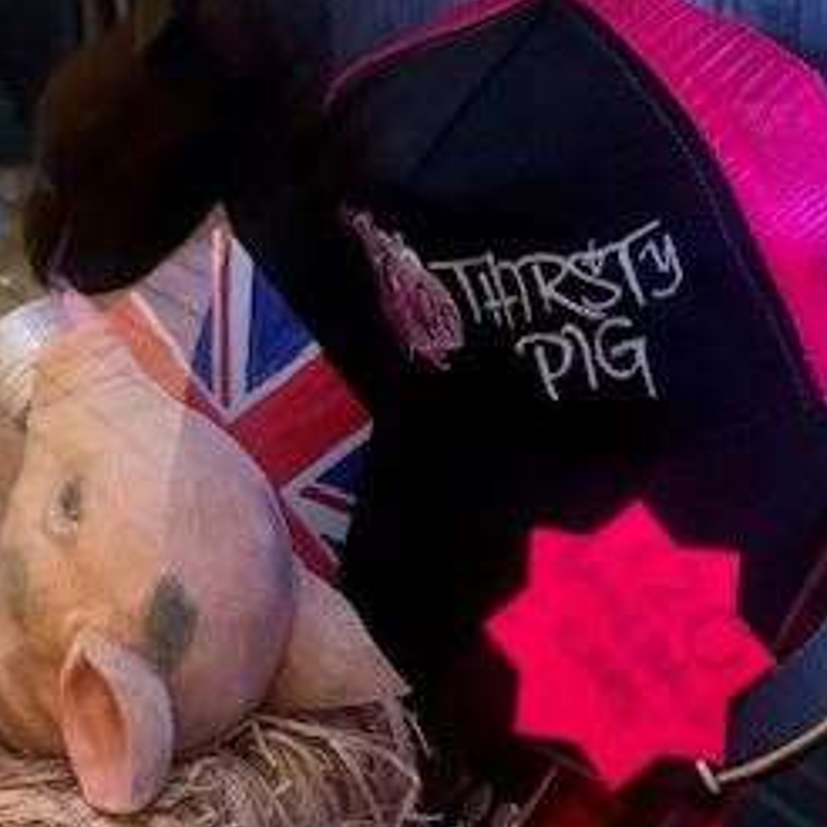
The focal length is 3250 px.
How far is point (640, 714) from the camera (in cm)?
96.8
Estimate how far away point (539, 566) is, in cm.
98.7
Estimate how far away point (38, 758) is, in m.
1.00
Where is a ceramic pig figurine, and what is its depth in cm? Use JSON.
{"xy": [65, 559], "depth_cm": 99.2}
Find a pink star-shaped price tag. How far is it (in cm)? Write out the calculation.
Position in the image: (630, 647)
Edges: (532, 532), (724, 744)
Size in the image = sqrt((724 - 532)^2 + (744 - 532)^2) = 286 px
Physical size: about 8.5 cm
Distance = focal length * physical size / size in the image = 3250 * 8.5 / 286 = 96.6 cm
